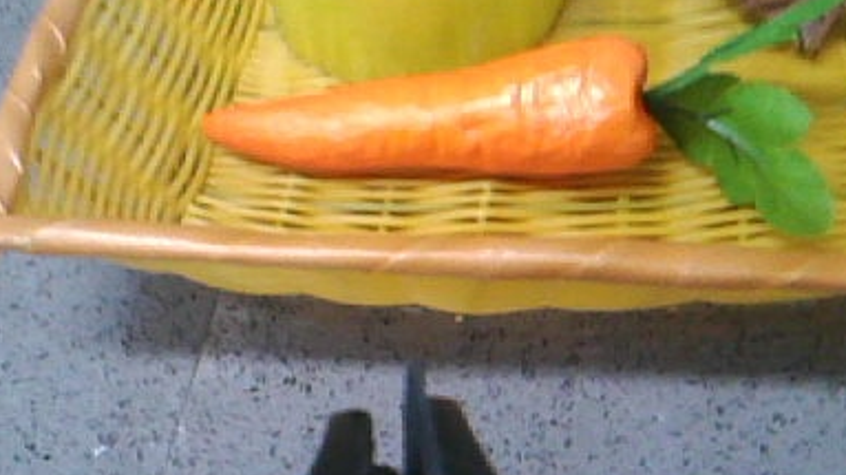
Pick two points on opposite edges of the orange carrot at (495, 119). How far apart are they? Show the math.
Real size ≈ 12.2 cm
Endpoints: (250, 157), (641, 98)
Apparent size = sqrt((641 - 250)^2 + (157 - 98)^2) = 395 px
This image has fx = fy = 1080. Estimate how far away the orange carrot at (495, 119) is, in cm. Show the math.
Distance from the camera = focal length * real size / apparent size = 1080 * 12.2 / 395 = 33.4 cm
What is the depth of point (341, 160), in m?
0.338
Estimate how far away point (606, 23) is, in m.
0.397
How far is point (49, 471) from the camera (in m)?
0.305
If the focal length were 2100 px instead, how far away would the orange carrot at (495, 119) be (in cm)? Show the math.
Distance from the camera = focal length * real size / apparent size = 2100 * 12.2 / 395 = 64.9 cm
